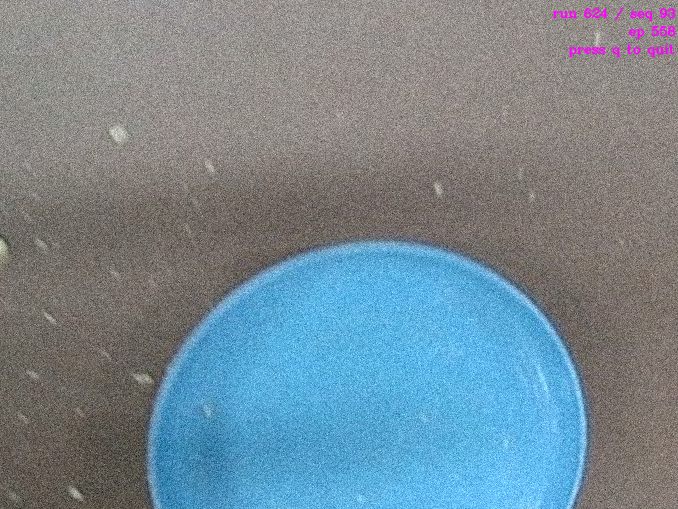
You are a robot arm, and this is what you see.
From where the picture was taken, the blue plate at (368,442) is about 46.4 centimeters away.
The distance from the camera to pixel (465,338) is 45.5 centimeters.
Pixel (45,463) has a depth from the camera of 45.4 centimeters.
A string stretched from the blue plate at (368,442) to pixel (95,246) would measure 15.1 centimeters.
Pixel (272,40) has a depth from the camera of 42.6 centimeters.
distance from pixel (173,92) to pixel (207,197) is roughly 4.4 centimeters
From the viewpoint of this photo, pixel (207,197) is 43.7 centimeters away.
